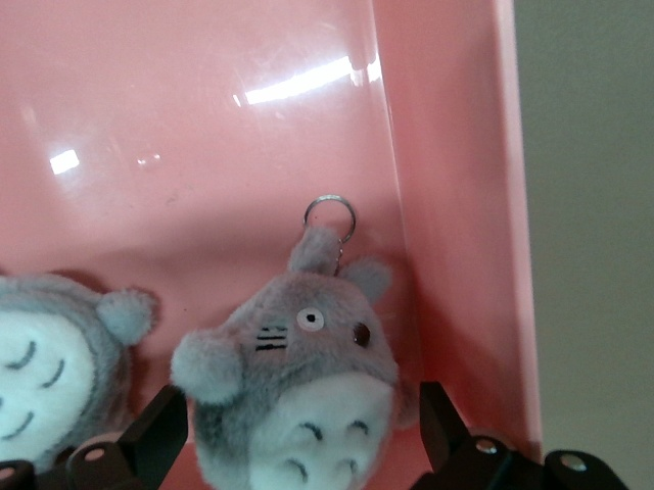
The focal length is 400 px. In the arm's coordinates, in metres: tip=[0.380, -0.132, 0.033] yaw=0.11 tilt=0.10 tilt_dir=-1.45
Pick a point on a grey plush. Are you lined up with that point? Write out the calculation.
Grey plush: pixel (296, 347)
Where the gripper would land: (303, 390)
Offset right in the picture ≈ -0.001 m
Offset up in the picture ≈ 0.024 m
Picture right, in the arm's axes = (cos(yaw), sin(yaw)) = (cos(0.11), sin(0.11)) = (0.994, 0.110)
Picture up, in the arm's axes = (-sin(yaw), cos(yaw)) = (-0.110, 0.994)
Move = offset right × picture right + offset up × picture up = -0.001 × (0.994, 0.110) + 0.024 × (-0.110, 0.994) = (-0.004, 0.024) m
Target = tip + move = (0.380, -0.132) + (-0.004, 0.024) = (0.376, -0.108) m
Length of the move = √((-0.004)² + 0.024²) = 0.024 m
Lined up (within 0.02 m)? 0.024 ≥ 0.02, so no
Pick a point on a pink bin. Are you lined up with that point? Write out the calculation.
Pink bin: pixel (450, 204)
Where the gripper would land: (303, 390)
Offset right in the picture ≈ 0.051 m
Offset up in the picture ≈ 0.079 m
Picture right, in the arm's axes = (cos(yaw), sin(yaw)) = (cos(0.11), sin(0.11)) = (0.994, 0.110)
Picture up, in the arm's axes = (-sin(yaw), cos(yaw)) = (-0.110, 0.994)
Move = offset right × picture right + offset up × picture up = 0.051 × (0.994, 0.110) + 0.079 × (-0.110, 0.994) = (0.042, 0.084) m
Target = tip + move = (0.380, -0.132) + (0.042, 0.084) = (0.422, -0.048) m
Length of the move = √(0.042² + 0.084²) = 0.094 m
Lined up (within 0.02 m)? 0.094 ≥ 0.02, so no
